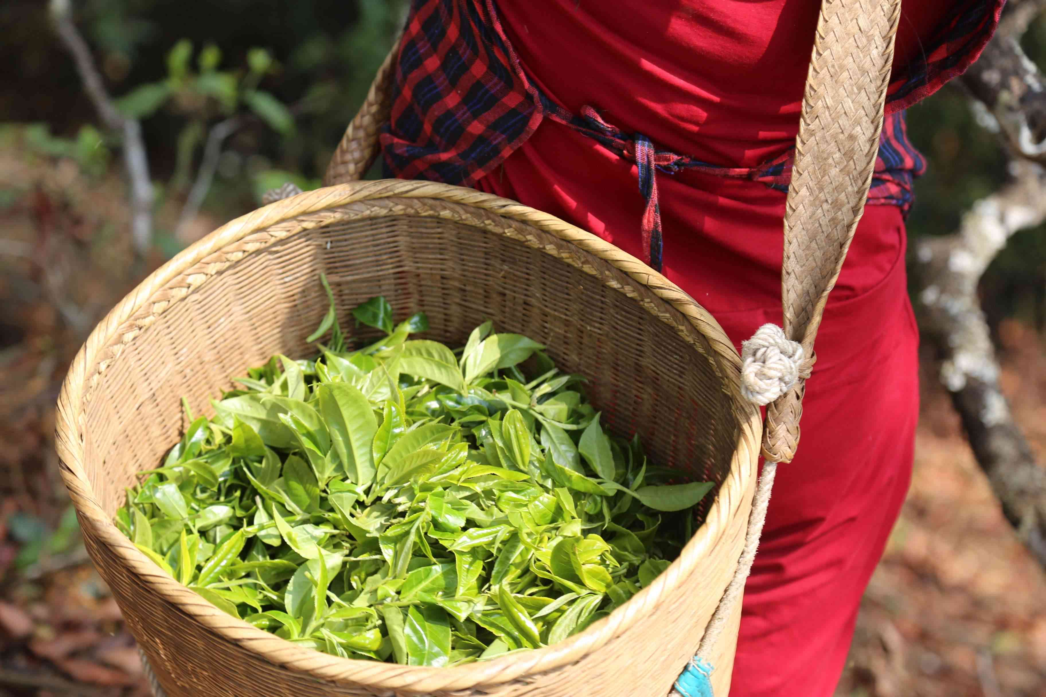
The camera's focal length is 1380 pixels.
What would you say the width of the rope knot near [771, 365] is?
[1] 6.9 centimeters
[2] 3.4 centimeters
2
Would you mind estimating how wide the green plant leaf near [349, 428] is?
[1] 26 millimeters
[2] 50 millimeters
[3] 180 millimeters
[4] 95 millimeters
1
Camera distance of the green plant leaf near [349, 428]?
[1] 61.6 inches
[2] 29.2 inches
2
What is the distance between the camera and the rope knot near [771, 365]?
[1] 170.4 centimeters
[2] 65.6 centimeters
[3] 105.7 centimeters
2
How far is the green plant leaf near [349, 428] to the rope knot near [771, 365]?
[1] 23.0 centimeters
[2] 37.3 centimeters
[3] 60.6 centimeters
1
